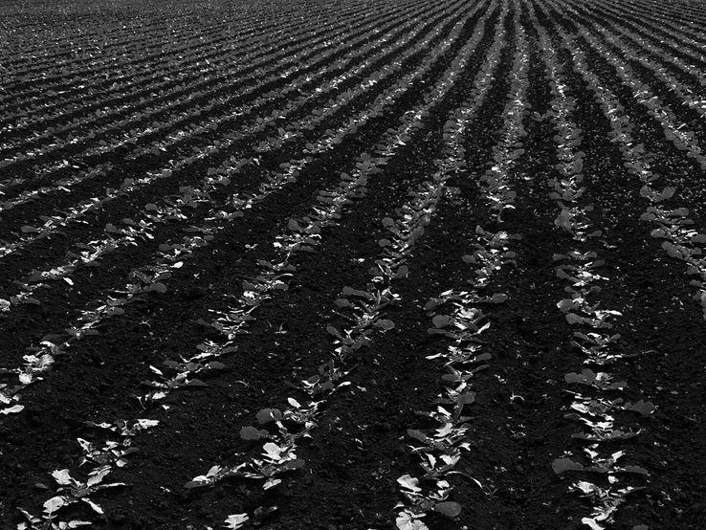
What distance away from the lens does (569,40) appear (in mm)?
34260

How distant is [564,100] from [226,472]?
640 inches

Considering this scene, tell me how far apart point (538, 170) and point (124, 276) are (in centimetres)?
746

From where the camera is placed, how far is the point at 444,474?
612cm

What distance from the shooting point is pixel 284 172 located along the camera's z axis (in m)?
13.8

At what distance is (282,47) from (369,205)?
72.2 ft

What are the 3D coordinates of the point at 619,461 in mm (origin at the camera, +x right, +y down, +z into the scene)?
(1840, 1354, 6324)

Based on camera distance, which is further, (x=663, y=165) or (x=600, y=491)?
(x=663, y=165)

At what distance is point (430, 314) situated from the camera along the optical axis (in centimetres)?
870

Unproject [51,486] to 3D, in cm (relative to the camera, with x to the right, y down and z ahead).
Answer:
(-206, 151, 589)

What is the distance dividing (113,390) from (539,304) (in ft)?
14.1

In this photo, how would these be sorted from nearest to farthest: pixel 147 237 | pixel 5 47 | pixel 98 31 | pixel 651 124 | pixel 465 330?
pixel 465 330
pixel 147 237
pixel 651 124
pixel 5 47
pixel 98 31

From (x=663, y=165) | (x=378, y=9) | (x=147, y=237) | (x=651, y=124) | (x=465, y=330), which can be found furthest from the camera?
(x=378, y=9)

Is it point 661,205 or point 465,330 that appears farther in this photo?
point 661,205

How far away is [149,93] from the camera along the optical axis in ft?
69.9

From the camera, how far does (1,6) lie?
205 feet

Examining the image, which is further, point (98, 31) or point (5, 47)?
point (98, 31)

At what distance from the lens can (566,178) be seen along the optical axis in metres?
13.7

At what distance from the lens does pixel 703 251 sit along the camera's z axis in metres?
10.3

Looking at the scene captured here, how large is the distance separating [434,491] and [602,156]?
10.4m

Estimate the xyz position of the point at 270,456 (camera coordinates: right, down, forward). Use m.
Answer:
(-0.60, 1.36, 6.27)

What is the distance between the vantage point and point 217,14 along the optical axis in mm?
52524

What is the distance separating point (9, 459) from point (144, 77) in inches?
766
